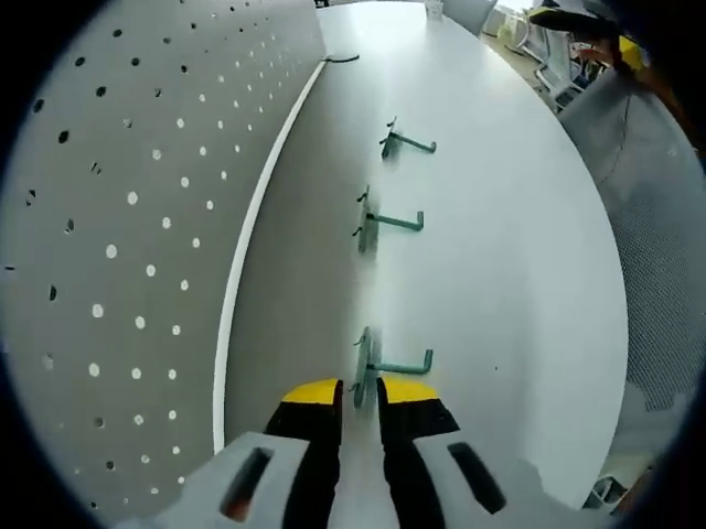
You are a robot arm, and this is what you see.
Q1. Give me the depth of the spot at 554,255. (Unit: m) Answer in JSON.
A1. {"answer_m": 0.13}

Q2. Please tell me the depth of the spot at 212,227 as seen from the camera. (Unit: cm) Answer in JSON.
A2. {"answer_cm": 13}

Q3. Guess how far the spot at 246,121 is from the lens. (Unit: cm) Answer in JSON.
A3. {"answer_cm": 14}

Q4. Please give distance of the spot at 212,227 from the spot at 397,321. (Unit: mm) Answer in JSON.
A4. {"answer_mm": 129}

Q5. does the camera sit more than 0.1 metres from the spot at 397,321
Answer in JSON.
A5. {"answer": true}

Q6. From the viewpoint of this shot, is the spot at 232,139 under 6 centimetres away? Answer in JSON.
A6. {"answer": false}

